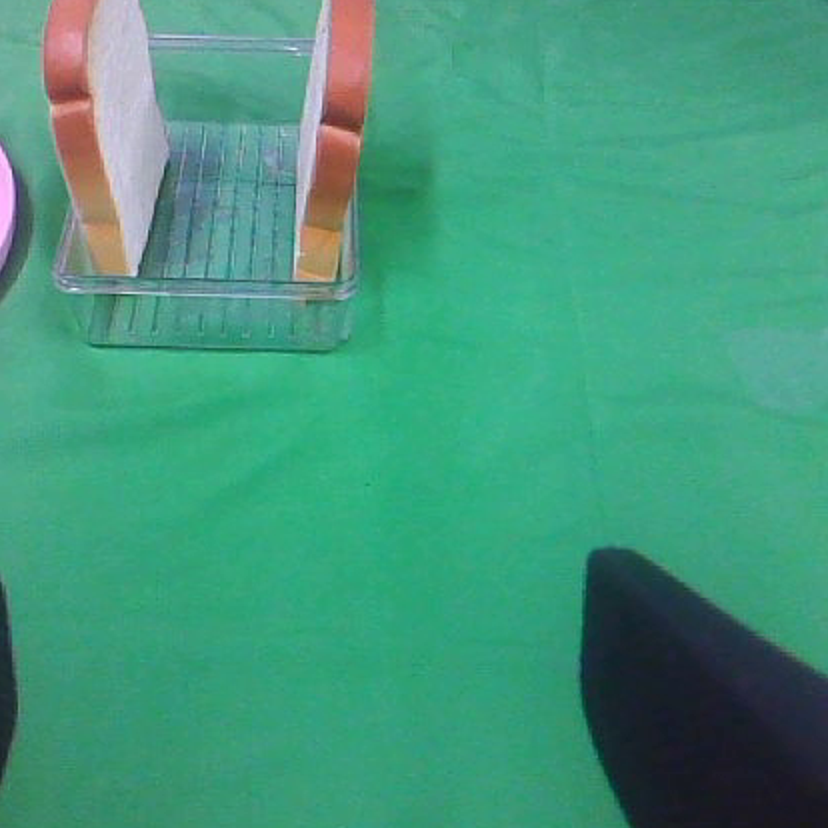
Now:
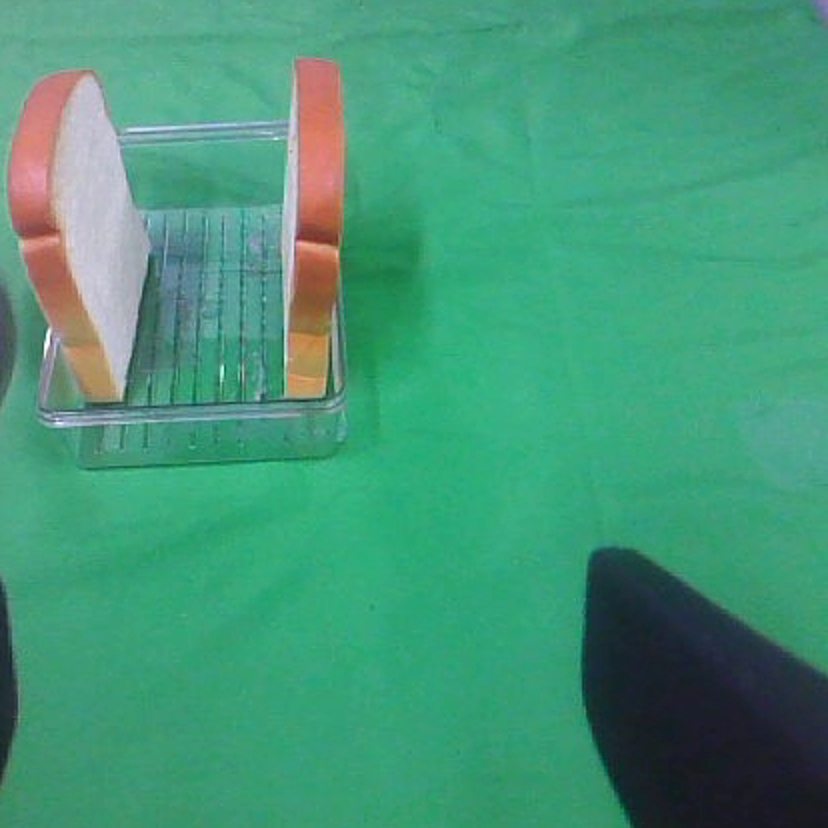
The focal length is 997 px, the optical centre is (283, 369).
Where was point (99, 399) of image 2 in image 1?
[113, 274]
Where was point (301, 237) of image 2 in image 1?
[325, 121]
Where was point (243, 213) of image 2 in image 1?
[260, 130]
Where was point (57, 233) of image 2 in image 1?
[88, 98]
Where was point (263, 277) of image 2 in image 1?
[277, 188]
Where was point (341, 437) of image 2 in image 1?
[344, 334]
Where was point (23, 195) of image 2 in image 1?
[58, 56]
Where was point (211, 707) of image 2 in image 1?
[204, 563]
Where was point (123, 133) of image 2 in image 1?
[151, 34]
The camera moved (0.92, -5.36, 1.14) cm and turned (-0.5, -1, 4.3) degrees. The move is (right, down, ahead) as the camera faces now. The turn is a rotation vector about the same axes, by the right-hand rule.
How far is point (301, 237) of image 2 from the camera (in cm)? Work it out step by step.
In image 1: (325, 121)
Lens distortion: small
Without the rotation = (325, 121) rotated by (0.5, 1, -4.3) degrees = (323, 108)
Shift in y = 108 - 237 = -129 px
Pixels from centre = 108 - 369 = -261 px
Depth = (focal length * move down - pixels from centre * move ahead) / shift = (997 * (-5.36) - (-261) * 1.14) / (-129) = (-5343.92 - (-297.54)) / (-129) = -5046.38 / (-129) = 39.1 cm
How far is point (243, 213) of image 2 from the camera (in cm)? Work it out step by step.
In image 1: (260, 130)
Lens distortion: small
Without the rotation = (260, 130) rotated by (0.5, 1, -4.3) degrees = (259, 123)
Shift in y = 123 - 213 = -90 px
Pixels from centre = 123 - 369 = -246 px
Depth = (focal length * move down - pixels from centre * move ahead) / shift = (997 * (-5.36) - (-246) * 1.14) / (-90) = (-5343.92 - (-280.44)) / (-90) = -5063.48 / (-90) = 56.3 cm
